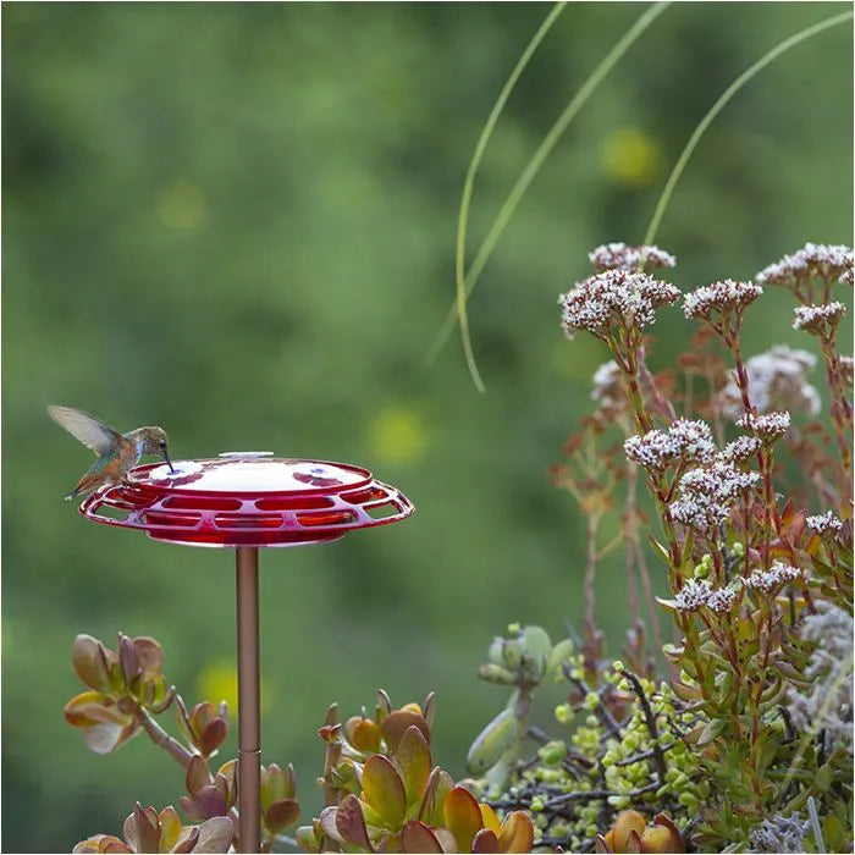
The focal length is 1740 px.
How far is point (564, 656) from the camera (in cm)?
139.2
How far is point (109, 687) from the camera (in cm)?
129.0
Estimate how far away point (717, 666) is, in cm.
111.5
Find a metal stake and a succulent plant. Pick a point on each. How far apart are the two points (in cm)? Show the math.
Metal stake: at (247, 698), depth ≈ 114.0 cm
Succulent plant: at (202, 733), depth ≈ 131.2 cm
Difference in the image plane ≈ 7.4 cm
Depth difference = 131.2 − 114.0 = 17.2 cm
Total distance = √(difference in the image plane² + depth difference²) = √(7.4² + 17.2²) = 18.7 cm
